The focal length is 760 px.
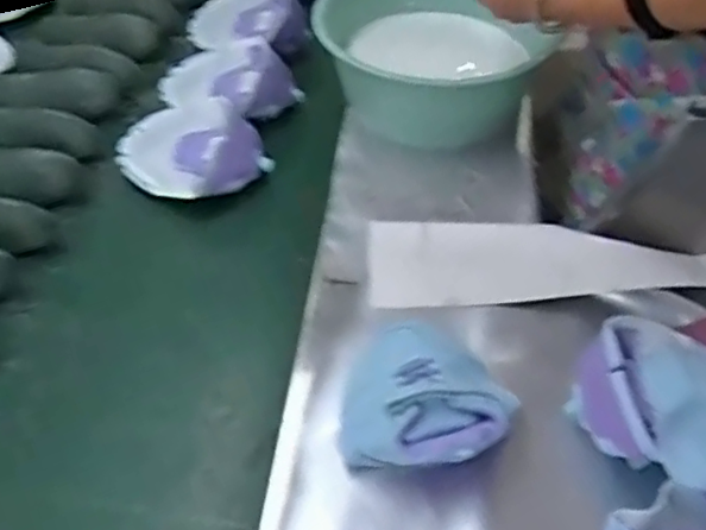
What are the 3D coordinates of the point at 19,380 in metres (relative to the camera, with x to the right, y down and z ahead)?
(-0.322, 0.112, 0.751)

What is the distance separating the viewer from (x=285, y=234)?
881mm

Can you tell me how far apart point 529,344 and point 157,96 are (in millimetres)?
652

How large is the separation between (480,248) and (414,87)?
232 millimetres

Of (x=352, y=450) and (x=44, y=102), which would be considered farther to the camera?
(x=44, y=102)

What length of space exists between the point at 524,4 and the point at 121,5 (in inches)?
29.79

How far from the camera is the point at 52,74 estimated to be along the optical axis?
40.84 inches

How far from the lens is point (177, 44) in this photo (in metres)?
1.22

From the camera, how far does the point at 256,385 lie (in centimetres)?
74.7

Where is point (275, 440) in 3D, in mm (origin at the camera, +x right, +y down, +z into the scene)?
(-69, 156, 683)

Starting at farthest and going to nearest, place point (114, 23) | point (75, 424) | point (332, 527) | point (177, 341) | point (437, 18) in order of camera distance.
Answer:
point (114, 23)
point (437, 18)
point (177, 341)
point (75, 424)
point (332, 527)

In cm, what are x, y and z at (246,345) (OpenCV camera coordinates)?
(-10.9, 8.2, 78.4)

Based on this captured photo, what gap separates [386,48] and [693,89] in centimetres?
44.9

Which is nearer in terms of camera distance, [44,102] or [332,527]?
[332,527]

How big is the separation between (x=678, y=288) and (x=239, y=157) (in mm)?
518

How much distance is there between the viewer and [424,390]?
2.080 ft

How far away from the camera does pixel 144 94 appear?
3.547 feet

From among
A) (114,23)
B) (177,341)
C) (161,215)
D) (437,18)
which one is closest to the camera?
(177,341)

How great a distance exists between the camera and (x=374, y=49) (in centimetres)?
104.2

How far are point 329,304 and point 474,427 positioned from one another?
9.61 inches

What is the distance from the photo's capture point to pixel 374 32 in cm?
103.5

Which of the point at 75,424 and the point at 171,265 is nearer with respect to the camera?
the point at 75,424

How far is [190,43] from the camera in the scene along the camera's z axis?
1.18m
